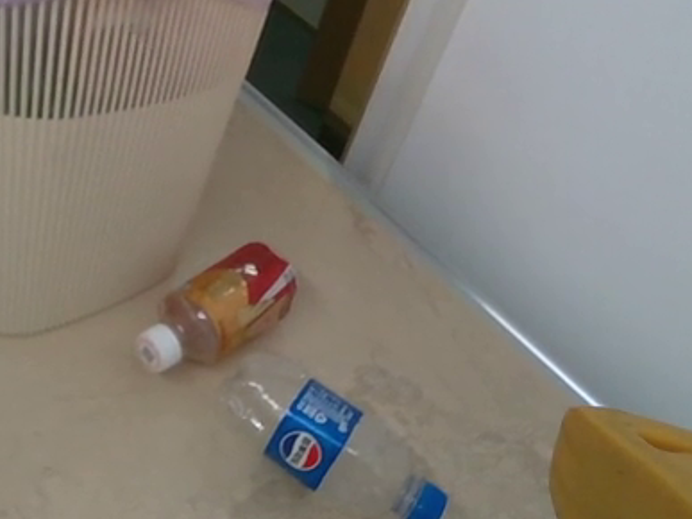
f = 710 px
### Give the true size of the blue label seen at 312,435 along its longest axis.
5.8 centimetres.

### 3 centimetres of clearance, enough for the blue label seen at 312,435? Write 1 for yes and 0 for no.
0

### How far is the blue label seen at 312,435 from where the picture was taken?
44.0 centimetres.

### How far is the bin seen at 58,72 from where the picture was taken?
35.6 centimetres.

